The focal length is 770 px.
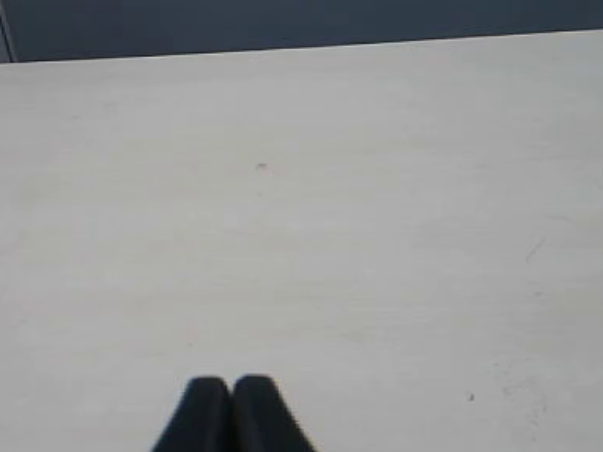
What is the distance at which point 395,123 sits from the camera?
58.3 cm

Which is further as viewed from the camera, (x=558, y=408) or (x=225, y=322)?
(x=225, y=322)

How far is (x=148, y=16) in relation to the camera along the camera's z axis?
2.997ft

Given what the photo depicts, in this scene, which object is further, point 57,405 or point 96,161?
point 96,161

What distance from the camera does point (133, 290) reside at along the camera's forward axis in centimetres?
42.6

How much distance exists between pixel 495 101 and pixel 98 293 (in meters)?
0.344

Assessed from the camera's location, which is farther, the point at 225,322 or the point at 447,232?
the point at 447,232

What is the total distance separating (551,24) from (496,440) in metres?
0.720

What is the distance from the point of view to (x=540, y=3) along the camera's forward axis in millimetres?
931

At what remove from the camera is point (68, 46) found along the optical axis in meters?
0.930

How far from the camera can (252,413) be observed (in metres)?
0.107

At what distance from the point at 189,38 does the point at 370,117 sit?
0.419 meters

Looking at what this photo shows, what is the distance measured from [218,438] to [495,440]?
0.880 feet

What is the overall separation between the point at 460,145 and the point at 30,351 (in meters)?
0.323

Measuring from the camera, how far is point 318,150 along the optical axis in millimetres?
553

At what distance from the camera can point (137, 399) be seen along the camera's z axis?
0.359 m

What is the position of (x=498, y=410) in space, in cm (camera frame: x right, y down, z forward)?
(8.6, 8.1, 35.4)

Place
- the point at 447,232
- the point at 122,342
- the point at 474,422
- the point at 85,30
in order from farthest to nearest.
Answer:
the point at 85,30, the point at 447,232, the point at 122,342, the point at 474,422

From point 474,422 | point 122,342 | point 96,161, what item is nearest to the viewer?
point 474,422

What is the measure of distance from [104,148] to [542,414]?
0.356m

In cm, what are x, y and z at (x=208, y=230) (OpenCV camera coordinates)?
(-5.7, 0.3, 47.4)

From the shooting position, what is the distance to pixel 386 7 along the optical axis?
923mm

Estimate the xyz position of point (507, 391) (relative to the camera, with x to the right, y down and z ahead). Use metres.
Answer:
(0.092, 0.075, 0.364)
